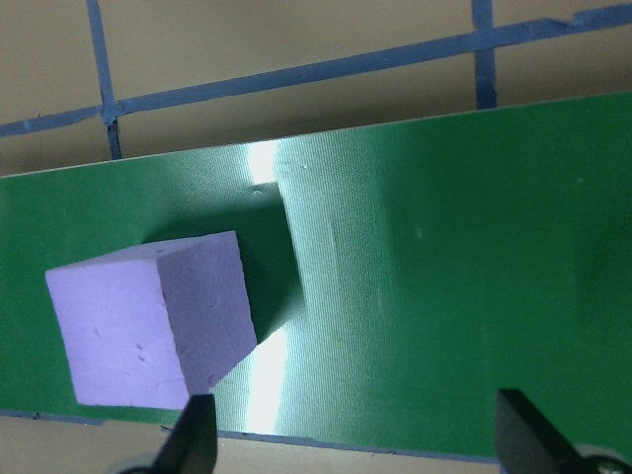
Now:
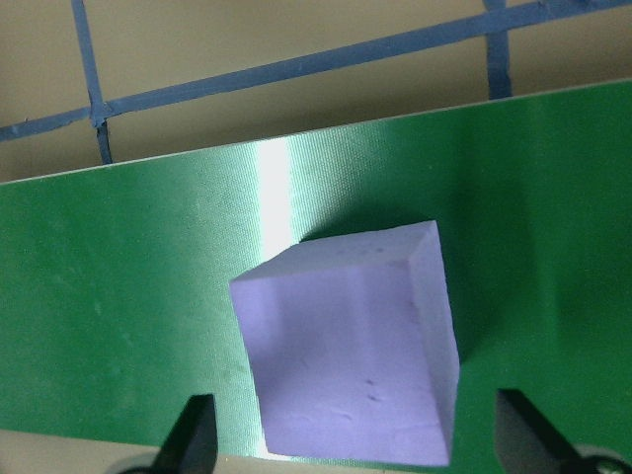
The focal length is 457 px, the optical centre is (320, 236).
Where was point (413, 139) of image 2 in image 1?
[407, 143]
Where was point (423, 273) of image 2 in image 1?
moved
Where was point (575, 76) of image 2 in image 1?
[553, 91]
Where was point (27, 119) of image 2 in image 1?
[39, 115]
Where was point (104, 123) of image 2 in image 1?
[115, 121]
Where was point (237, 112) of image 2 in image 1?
[243, 114]
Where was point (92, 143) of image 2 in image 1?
[102, 139]
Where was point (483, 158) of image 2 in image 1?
[469, 161]
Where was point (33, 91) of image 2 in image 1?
[46, 88]
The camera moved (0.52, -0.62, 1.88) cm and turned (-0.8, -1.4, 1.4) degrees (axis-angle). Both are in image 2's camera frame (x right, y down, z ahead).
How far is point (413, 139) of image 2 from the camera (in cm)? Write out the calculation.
Match in image 1: (407, 143)
Lens distortion: small
Corrected for the turn = (407, 143) rotated by (0.8, 1.4, -1.4) degrees = (417, 134)
Shift in y = 134 - 139 = -5 px, too small to triangulate
Depth: about 17.1 cm
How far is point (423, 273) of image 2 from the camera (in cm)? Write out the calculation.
Match in image 1: it moved, so can't triangulate
Depth: about 13.7 cm
